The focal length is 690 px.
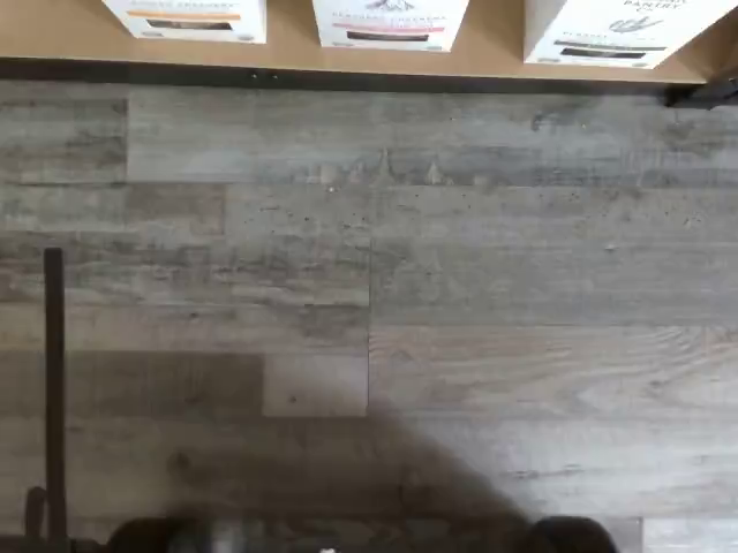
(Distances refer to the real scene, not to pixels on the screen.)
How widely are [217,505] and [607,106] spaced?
0.569m

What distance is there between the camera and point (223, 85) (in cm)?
70.7

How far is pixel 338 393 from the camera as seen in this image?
70.9 centimetres

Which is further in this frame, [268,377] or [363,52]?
[268,377]

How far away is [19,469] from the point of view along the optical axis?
703 millimetres

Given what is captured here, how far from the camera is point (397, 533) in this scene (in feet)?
2.327

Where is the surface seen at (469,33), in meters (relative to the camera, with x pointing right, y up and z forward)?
(0.084, 0.236, 0.646)

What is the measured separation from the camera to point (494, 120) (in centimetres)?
71.8

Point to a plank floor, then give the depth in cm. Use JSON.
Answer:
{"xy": [370, 288], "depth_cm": 71.0}

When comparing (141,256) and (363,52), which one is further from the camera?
(141,256)

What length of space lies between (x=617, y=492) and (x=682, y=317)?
19.1 centimetres

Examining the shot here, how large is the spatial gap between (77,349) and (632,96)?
2.040 ft

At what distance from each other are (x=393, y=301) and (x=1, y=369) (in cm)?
40.0

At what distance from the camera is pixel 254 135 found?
0.711 meters

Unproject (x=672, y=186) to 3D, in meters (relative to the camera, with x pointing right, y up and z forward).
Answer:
(0.303, 0.106, 0.721)

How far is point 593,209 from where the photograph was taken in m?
0.718

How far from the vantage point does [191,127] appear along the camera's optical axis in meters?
0.709
